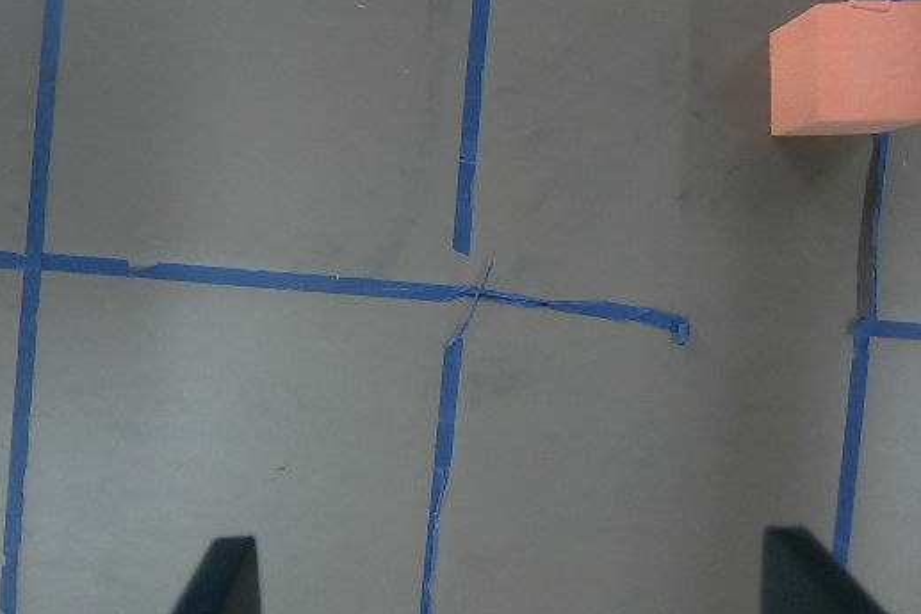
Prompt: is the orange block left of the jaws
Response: No

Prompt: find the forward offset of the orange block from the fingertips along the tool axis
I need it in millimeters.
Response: 272mm

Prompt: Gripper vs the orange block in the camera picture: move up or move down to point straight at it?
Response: Up

